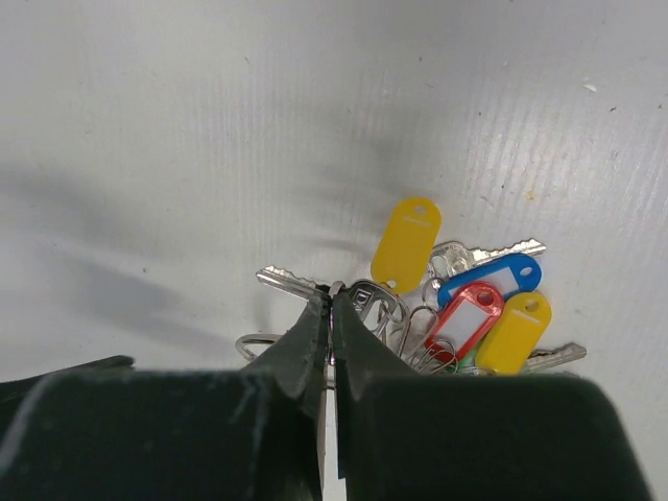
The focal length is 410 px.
Q1. What's the z-distance of the spot at <604, 228> from the camera? I need it in inches. Round it.
A1. Approximately 7 inches.

Q2. In the actual world, the spot at <604, 228> is how far from the spot at <433, 342>? I need it in inches. Round it.
A2. Approximately 4 inches.

Q3. Estimate the camera's range to the spot at <21, 218>. I need it in inches. Round it.
A3. Approximately 10 inches.

Q4. How far does the camera sit from the spot at <534, 347>? I need it in inches. Round it.
A4. Approximately 8 inches.

